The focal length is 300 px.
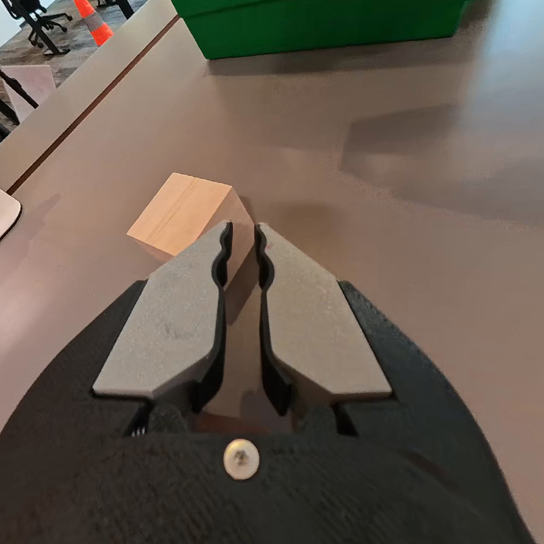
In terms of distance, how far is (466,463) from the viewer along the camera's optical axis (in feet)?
0.194

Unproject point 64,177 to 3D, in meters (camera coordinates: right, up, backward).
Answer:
(-0.245, 0.112, -0.320)

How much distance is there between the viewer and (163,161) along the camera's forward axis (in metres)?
0.279

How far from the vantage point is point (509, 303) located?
5.91 inches

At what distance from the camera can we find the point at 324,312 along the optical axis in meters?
0.087

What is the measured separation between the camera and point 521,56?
212 mm

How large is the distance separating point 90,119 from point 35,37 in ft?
18.010

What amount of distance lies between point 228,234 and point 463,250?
12.5cm

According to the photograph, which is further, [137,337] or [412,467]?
[137,337]

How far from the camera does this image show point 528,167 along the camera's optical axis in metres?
0.176

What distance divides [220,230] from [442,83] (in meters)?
0.215

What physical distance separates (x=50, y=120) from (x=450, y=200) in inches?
21.17

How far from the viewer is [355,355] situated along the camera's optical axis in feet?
0.249

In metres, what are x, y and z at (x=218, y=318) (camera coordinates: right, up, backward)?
(-0.015, -0.012, -0.081)

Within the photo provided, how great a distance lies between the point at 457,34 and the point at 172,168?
261 millimetres

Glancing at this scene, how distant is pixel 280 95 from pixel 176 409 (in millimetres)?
289

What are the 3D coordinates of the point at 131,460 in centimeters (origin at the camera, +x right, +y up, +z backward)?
(-2.4, -3.1, -5.0)

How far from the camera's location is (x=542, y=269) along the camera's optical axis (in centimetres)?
15.3

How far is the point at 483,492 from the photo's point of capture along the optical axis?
0.056 metres
